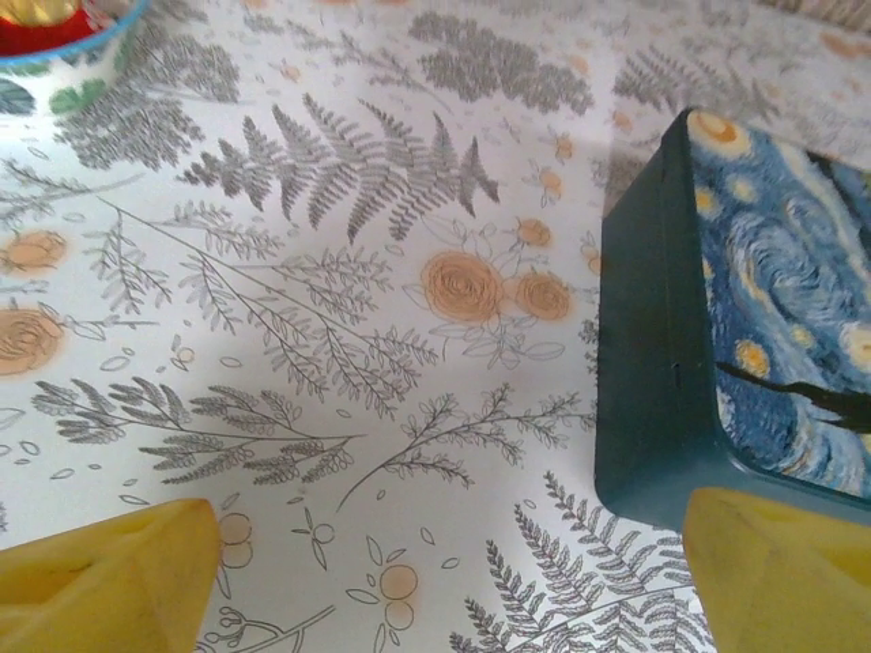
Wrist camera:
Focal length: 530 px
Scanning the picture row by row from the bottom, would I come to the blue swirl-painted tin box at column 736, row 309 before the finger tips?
no
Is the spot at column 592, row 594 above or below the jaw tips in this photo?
below
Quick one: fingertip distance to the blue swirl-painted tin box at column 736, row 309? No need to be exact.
0.14 meters
